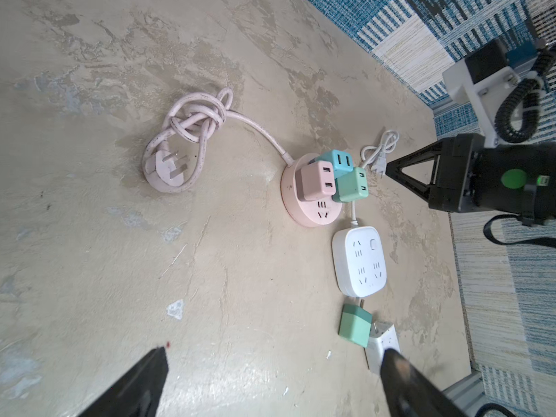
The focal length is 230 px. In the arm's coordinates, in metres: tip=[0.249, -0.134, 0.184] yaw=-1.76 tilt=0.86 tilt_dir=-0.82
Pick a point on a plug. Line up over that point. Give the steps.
Plug: pixel (316, 187)
Where the gripper would land: (173, 285)
Gap right in the picture: about 0.138 m
Gap up in the picture: about 0.100 m
Picture right, in the arm's axes = (cos(yaw), sin(yaw)) = (cos(-1.76), sin(-1.76)) = (-0.188, -0.982)
Picture up, in the arm's axes = (-sin(yaw), cos(yaw)) = (0.982, -0.188)
Move = gap right * picture right + gap up * picture up = 0.138 * (-0.188, -0.982) + 0.100 * (0.982, -0.188) = (0.072, -0.154) m
Goal = tip + move = (0.249, -0.134) + (0.072, -0.154) = (0.321, -0.288) m
Distance to move = sqrt(0.072^2 + (-0.154)^2) = 0.170 m
Lined up to begin with (within 0.02 m)? 0.170 >= 0.02, so no
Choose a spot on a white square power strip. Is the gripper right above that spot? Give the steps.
White square power strip: pixel (356, 244)
Where the gripper would land: (173, 285)
Gap right in the picture: about 0.258 m
Gap up in the picture: about 0.039 m
Picture right, in the arm's axes = (cos(yaw), sin(yaw)) = (cos(-1.76), sin(-1.76)) = (-0.188, -0.982)
Picture up, in the arm's axes = (-sin(yaw), cos(yaw)) = (0.982, -0.188)
Move = gap right * picture right + gap up * picture up = 0.258 * (-0.188, -0.982) + 0.039 * (0.982, -0.188) = (-0.010, -0.261) m
Goal = tip + move = (0.249, -0.134) + (-0.010, -0.261) = (0.239, -0.395) m
Distance to move = sqrt((-0.010)^2 + (-0.261)^2) = 0.261 m
Lined up (within 0.02 m)? 0.261 >= 0.02, so no
